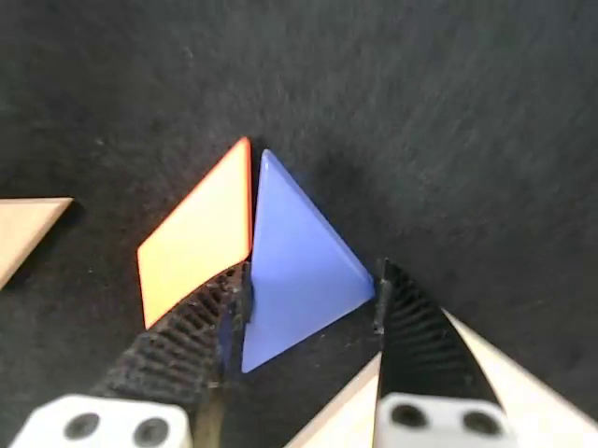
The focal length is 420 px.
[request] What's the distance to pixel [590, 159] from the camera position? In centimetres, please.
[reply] 13cm
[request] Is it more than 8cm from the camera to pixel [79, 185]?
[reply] Yes
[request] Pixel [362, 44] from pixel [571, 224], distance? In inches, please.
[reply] 4in
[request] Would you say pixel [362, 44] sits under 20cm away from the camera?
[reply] Yes
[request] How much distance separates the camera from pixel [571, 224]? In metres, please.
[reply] 0.14m
